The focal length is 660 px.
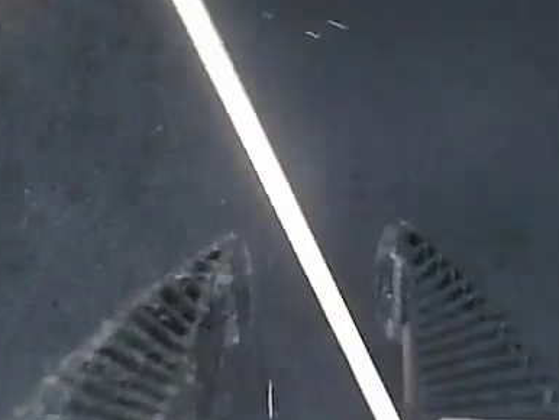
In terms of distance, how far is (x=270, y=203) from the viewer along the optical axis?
0.181m

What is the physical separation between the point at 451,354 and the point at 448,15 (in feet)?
0.382

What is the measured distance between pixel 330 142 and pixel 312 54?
0.082 feet

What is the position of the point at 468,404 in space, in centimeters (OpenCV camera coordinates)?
(2.4, 2.5, 8.7)

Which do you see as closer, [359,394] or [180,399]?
[180,399]

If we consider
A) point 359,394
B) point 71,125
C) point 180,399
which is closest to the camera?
point 180,399

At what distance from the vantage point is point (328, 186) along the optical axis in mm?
183

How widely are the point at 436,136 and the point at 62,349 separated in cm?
11.7

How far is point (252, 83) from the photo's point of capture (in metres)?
0.173

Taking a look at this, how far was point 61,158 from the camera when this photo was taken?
168 millimetres

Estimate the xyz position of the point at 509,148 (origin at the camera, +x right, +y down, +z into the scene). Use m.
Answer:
(0.068, -0.018, 0.192)

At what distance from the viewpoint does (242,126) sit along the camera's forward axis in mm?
175

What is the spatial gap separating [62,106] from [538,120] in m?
0.134

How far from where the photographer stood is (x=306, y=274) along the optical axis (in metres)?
0.187

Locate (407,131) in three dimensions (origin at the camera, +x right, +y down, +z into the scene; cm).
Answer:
(3.7, -2.2, 18.5)

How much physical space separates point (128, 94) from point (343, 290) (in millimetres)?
81

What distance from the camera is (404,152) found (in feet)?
0.610

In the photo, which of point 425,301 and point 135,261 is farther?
point 135,261

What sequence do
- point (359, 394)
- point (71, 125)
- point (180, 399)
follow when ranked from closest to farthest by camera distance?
point (180, 399) → point (71, 125) → point (359, 394)

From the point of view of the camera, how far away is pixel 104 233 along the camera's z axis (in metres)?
0.173

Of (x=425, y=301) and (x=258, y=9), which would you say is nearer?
(x=425, y=301)

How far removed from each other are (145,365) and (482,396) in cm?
4.7

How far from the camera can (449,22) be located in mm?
181
